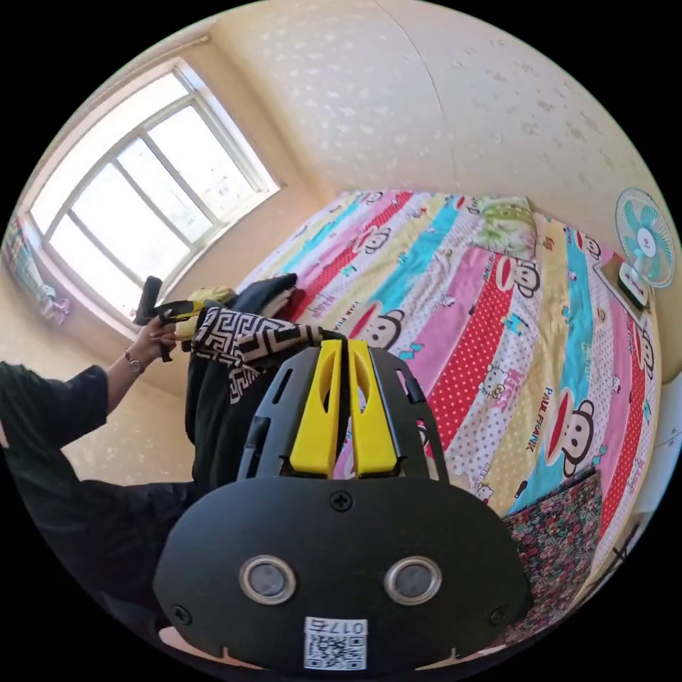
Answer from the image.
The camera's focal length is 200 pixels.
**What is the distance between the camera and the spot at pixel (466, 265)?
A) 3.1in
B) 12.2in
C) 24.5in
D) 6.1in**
C

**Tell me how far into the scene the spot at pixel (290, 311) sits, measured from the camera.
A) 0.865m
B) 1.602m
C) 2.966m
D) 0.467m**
A

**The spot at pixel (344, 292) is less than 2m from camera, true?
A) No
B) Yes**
B

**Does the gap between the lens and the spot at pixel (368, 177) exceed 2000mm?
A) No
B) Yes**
A

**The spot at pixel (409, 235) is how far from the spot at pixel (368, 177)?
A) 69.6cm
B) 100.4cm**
A

